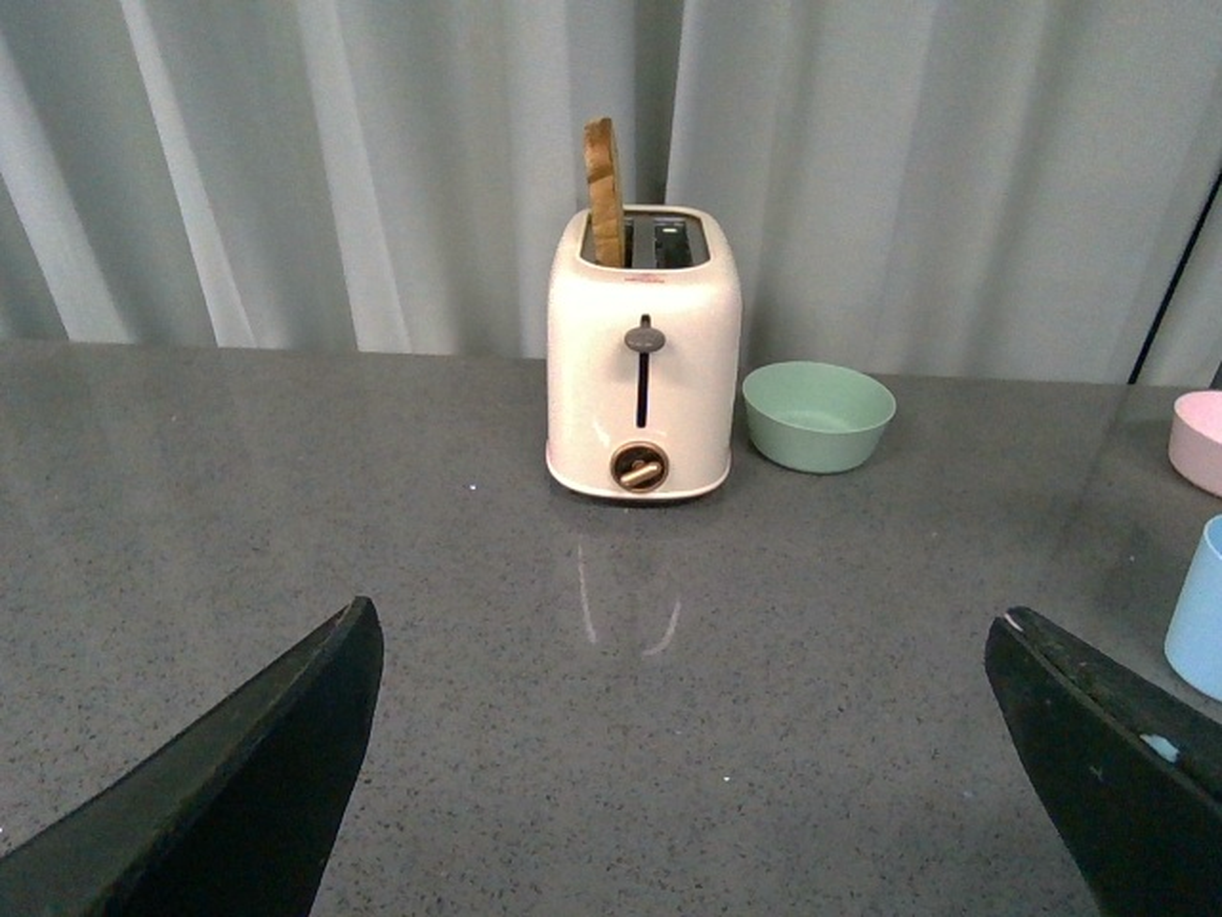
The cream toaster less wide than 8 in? yes
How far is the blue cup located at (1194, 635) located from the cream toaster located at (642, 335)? ~13.6 in
